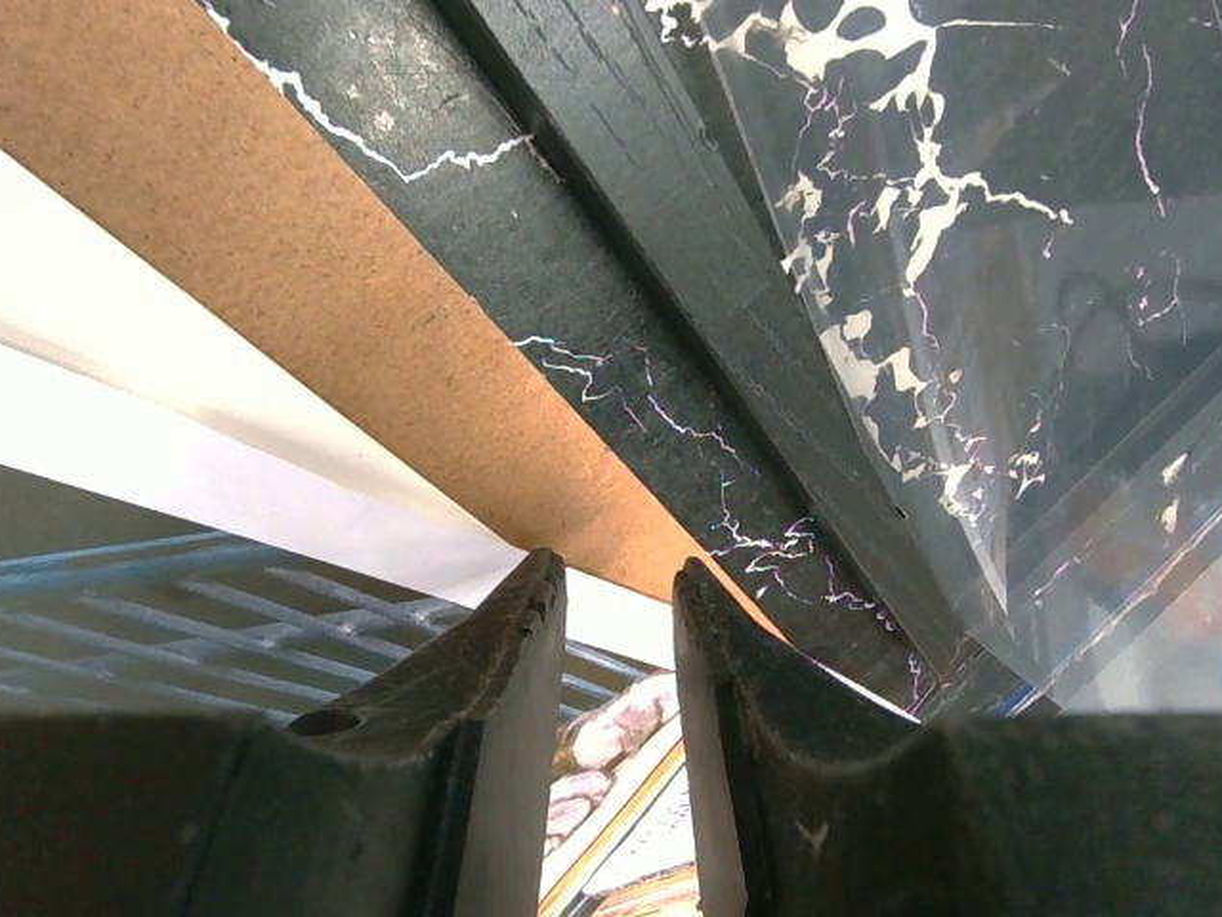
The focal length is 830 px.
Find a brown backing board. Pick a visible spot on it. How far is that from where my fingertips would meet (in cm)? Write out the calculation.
Where the fingertips would meet: pixel (615, 565), depth ≈ 14.9 cm
Brown backing board: pixel (291, 287), depth ≈ 11.1 cm
Forward = object depth - fingertip depth = 11.1 - 14.9 = -3.8 cm
Right of the fingertips ≈ -4.3 cm
Down from the fingertips ≈ -4.2 cm
Straight-line distance = √(forward² + right² + down²) = √((-3.8)² + (-4.3)² + (-4.2)²) = 7.1 cm
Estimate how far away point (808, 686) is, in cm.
8.6
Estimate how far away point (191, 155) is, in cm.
9.7
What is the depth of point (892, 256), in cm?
16.8
